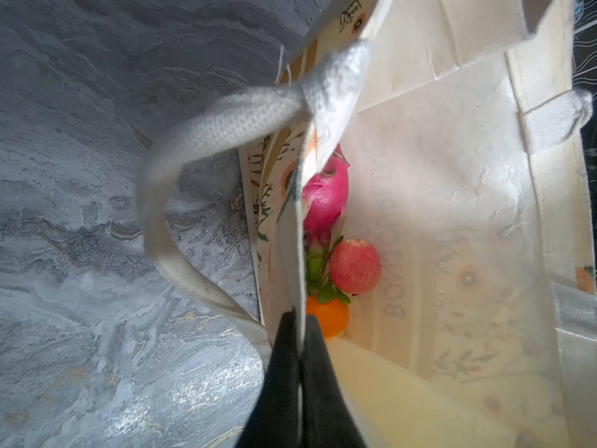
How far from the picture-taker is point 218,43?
33.7 centimetres

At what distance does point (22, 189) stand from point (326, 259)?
0.295 m

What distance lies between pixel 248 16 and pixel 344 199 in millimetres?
299

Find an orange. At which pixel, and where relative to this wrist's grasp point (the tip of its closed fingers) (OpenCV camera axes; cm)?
(328, 314), offset (3.0, 4.5, 18.2)

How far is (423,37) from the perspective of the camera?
0.532 feet

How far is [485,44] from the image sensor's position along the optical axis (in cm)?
14.3

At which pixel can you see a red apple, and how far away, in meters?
(355, 265), 0.283 meters

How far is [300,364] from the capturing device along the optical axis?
0.078 m

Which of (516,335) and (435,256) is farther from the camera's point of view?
(435,256)

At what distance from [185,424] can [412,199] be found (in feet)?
1.097

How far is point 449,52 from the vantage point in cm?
16.0

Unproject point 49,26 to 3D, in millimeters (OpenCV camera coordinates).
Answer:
(-258, -191, 258)

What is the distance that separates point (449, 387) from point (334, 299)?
0.133 metres

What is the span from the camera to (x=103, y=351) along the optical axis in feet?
0.808

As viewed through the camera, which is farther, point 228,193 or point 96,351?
point 228,193

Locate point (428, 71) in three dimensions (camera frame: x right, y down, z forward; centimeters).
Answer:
(10.0, -11.0, 18.4)

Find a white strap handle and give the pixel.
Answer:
(193, 139)

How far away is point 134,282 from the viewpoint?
0.263m

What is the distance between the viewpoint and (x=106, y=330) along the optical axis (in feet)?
0.816

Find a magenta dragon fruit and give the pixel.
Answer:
[324,202]

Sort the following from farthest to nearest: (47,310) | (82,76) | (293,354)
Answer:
(82,76), (47,310), (293,354)
